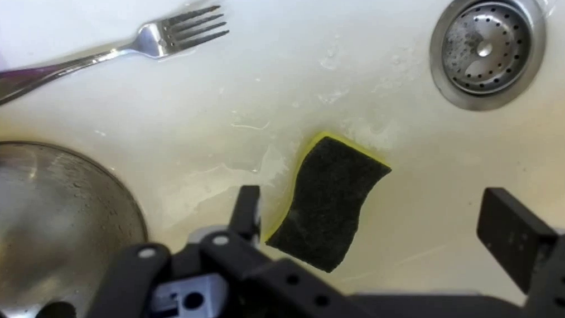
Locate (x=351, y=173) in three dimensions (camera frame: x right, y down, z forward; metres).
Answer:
(0.061, 0.013, 0.359)

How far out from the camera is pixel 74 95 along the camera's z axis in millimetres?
334

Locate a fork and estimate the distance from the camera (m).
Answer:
(154,41), 0.324 m

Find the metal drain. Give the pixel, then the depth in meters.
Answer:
[488, 47], 0.366 meters

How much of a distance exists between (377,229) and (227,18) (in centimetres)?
23.9

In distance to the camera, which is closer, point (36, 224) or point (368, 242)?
point (36, 224)

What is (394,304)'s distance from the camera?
92 millimetres

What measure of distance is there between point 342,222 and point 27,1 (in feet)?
1.01

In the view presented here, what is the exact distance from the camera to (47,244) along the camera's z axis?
0.28 m

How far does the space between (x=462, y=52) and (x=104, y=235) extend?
1.108ft

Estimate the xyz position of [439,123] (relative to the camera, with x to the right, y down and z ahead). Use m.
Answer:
(0.145, -0.033, 0.377)

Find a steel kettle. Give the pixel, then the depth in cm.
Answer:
(37,208), 28.6 cm

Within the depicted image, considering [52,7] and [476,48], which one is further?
[476,48]

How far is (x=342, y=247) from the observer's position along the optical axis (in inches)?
14.89

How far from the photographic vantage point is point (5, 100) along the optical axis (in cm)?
32.8

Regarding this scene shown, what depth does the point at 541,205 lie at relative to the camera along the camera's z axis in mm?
413

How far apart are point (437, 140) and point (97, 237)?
0.994ft

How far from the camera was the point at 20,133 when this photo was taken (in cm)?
33.8

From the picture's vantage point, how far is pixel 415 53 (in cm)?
35.5

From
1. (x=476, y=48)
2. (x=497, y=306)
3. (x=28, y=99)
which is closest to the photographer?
(x=497, y=306)
